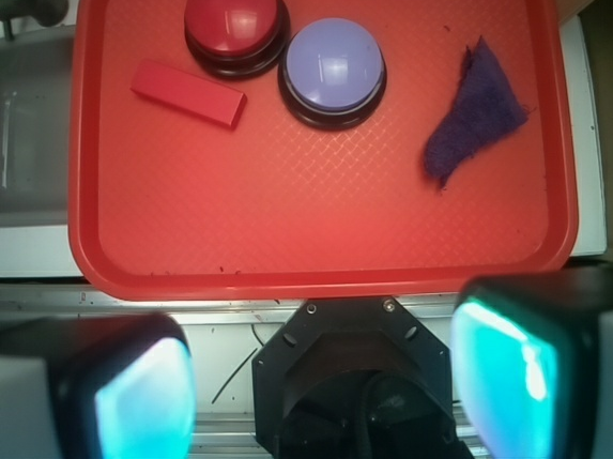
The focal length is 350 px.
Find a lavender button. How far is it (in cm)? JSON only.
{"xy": [333, 67], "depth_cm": 26.2}
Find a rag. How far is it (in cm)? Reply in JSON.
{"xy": [474, 110], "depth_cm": 28.1}
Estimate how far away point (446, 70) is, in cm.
29.8
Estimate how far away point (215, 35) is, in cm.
27.0
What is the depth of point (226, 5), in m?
0.27
